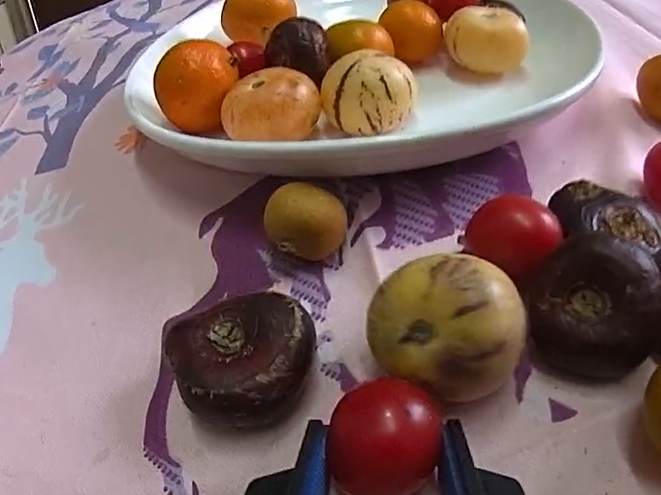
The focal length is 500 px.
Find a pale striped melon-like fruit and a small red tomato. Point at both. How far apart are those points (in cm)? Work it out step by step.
Pale striped melon-like fruit: pixel (447, 327), depth ≈ 11.5 cm
Small red tomato: pixel (384, 441), depth ≈ 10.9 cm
Gap across the image ≈ 2.9 cm
Depth gap = 11.5 - 10.9 = 0.6 cm
Distance = sqrt(gap across the image^2 + depth gap^2) = sqrt(2.9^2 + 0.6^2) = 3.0 cm
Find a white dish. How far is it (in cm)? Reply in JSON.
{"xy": [553, 100], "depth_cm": 16.8}
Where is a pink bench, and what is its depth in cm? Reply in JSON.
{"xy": [24, 397], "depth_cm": 14.8}
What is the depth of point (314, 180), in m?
0.199
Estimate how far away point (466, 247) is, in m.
0.155
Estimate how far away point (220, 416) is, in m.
0.126
